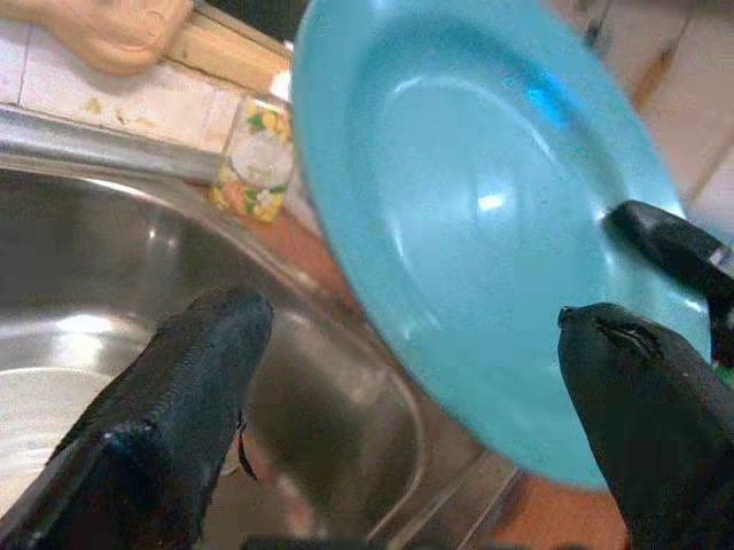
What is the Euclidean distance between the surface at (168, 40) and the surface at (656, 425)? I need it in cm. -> ~53.0 cm
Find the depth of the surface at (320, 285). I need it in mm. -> ~415 mm
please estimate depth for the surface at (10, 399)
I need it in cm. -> ~36.3 cm
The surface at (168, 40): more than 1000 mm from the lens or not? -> Nope
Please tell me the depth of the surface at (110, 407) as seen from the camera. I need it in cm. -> ~6.0 cm
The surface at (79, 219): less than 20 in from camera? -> Yep
